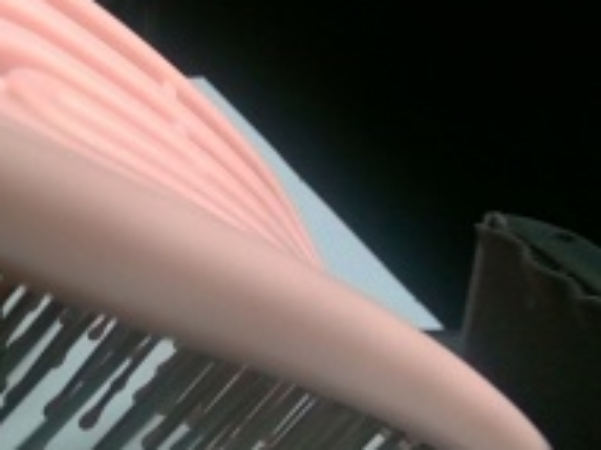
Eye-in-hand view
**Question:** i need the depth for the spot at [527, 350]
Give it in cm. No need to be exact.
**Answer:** 15 cm, roughly.

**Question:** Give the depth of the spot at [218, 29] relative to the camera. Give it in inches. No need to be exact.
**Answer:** Close to 52 in.

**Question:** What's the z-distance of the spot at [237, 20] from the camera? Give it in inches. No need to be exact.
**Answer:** Depth: 51 in.

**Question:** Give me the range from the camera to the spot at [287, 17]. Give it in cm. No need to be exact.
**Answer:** Approximately 124 cm.

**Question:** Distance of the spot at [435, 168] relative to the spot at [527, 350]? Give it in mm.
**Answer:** They're about 1037 mm apart.

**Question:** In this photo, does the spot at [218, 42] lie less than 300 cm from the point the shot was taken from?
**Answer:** Yes

